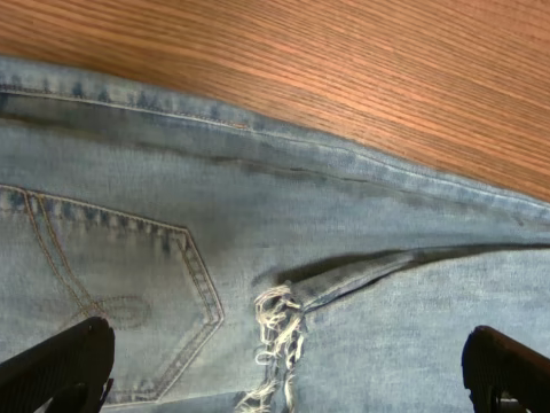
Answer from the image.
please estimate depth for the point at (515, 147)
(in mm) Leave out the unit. 266
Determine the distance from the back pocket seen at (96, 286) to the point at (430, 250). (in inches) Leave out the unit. 9.2
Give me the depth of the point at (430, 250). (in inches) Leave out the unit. 10.7
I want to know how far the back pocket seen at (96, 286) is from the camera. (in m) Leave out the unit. 0.242
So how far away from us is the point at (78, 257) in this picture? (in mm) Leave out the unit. 237
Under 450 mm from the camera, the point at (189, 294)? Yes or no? Yes.
